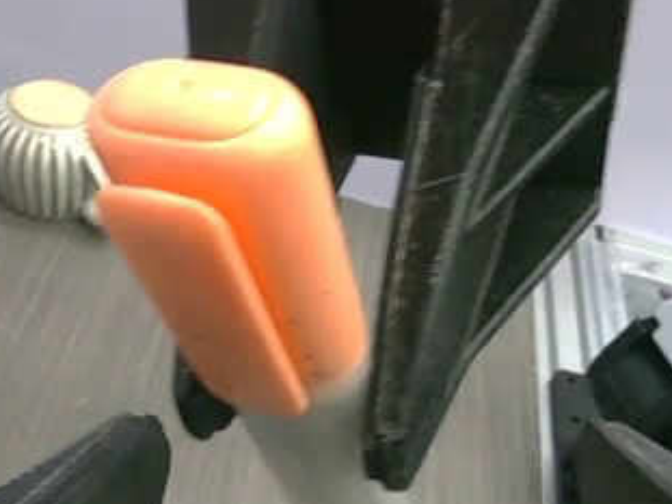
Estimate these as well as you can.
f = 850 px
Is point (526, 111) in front of point (454, 239), as seen from the camera?
[a] Yes
[b] No
[b]
Compare point (202, 420) with point (232, 362): which one is closer to the camera?
[a] point (202, 420)
[b] point (232, 362)
[b]
How much further from the camera does point (664, 394) appear to be than point (219, 258)?
[a] 15.4 in
[b] 23.9 in
[c] 10.0 in
[a]
